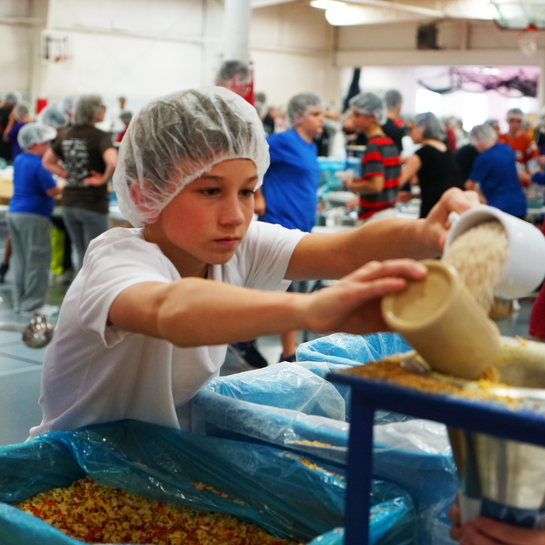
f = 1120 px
The spot at (336, 455) is at a depth of 1.68 metres.
The camera sees the blue plastic bag at (352, 348) at a depth of 2.25 metres.
In this image, the depth of the tan plastic scoop at (443, 322) is roughly 1.31 metres.
